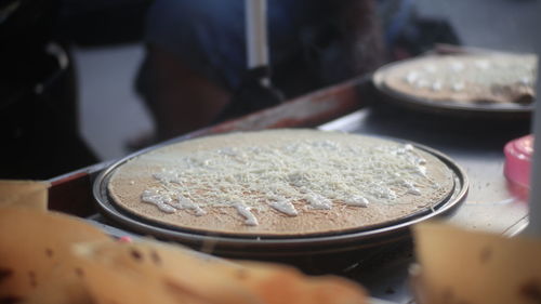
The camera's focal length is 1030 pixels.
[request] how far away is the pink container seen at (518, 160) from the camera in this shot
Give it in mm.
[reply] 981 mm.
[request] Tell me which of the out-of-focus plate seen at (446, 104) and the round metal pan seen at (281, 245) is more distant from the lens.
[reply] The out-of-focus plate.
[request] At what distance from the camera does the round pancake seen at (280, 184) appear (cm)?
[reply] 90.6 cm.
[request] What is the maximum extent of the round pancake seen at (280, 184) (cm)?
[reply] 30.3 cm.
